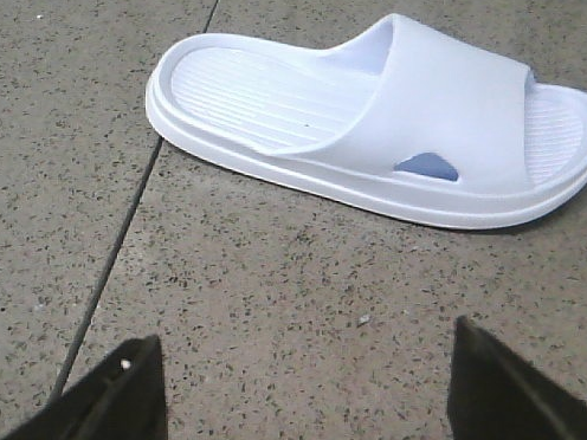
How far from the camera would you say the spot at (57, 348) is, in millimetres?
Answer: Approximately 244 mm
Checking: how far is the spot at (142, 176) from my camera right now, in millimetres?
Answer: Approximately 306 mm
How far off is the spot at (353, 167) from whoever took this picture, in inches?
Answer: Approximately 11.0 in
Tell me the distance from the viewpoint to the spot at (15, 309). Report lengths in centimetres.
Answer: Approximately 25.5 cm
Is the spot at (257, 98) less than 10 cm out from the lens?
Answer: No
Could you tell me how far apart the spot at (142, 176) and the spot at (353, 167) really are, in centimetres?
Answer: Approximately 11.1 cm
